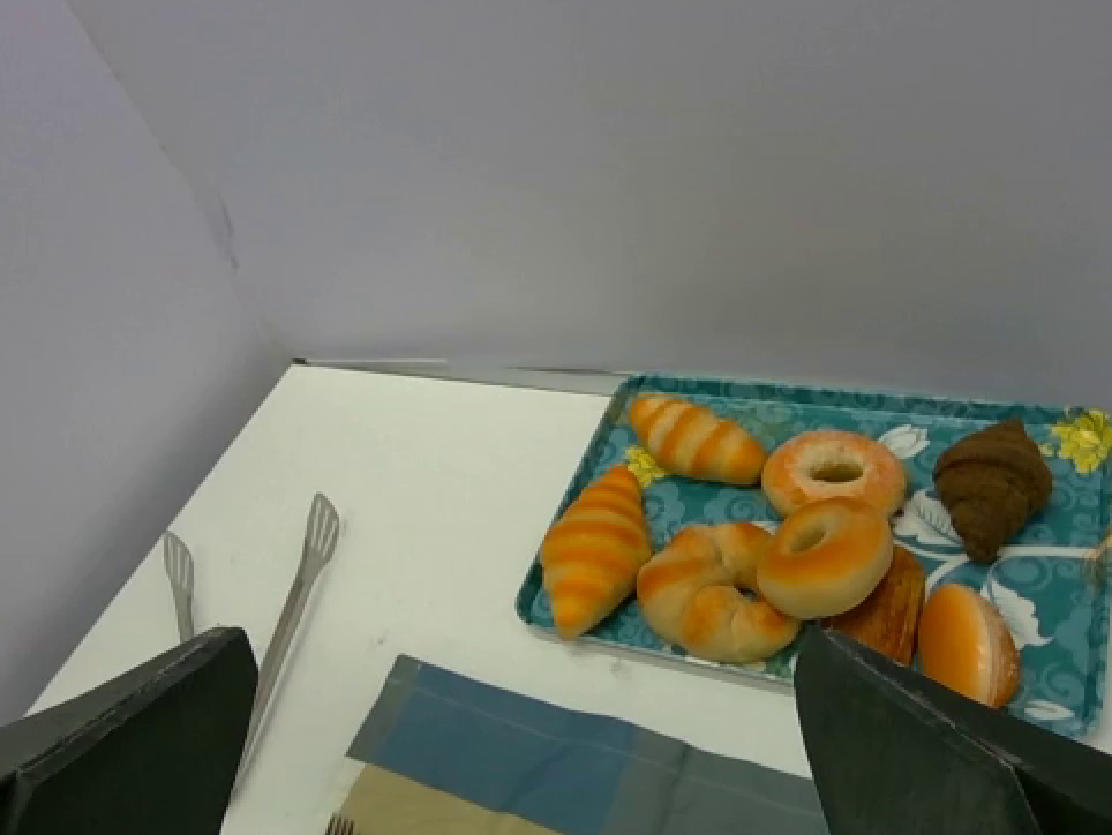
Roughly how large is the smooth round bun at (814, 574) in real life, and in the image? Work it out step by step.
Real size ≈ 8.5 cm
Edge pixels: (789, 614), (862, 504)
Size in pixels = sqrt((862 - 789)^2 + (614 - 504)^2) = 132 px
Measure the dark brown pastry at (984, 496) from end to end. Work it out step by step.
Real size ≈ 6.6 cm
Edge pixels: (950, 513), (1045, 466)
Size in pixels = sqrt((1045 - 950)^2 + (513 - 466)^2) = 106 px
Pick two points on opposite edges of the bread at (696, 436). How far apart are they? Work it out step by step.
Real size ≈ 5.4 cm
Edge pixels: (681, 474), (708, 410)
Size in pixels = sqrt((708 - 681)^2 + (474 - 410)^2) = 69 px
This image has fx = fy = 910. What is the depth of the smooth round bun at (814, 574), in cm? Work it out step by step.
Depth = focal length * real size / size in pixels = 910 * 8.5 / 132 = 58.6 cm
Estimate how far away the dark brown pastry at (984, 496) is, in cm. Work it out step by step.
Depth = focal length * real size / size in pixels = 910 * 6.6 / 106 = 56.7 cm
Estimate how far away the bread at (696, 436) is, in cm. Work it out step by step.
Depth = focal length * real size / size in pixels = 910 * 5.4 / 69 = 71.2 cm
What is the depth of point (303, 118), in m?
0.75
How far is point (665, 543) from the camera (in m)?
0.68
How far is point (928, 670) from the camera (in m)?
0.54
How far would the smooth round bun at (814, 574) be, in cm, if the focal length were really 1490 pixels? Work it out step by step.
Depth = focal length * real size / size in pixels = 1490 * 8.5 / 132 = 95.9 cm
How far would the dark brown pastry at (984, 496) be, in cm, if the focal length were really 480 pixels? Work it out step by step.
Depth = focal length * real size / size in pixels = 480 * 6.6 / 106 = 29.9 cm
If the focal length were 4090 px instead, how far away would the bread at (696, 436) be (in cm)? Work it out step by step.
Depth = focal length * real size / size in pixels = 4090 * 5.4 / 69 = 320.1 cm
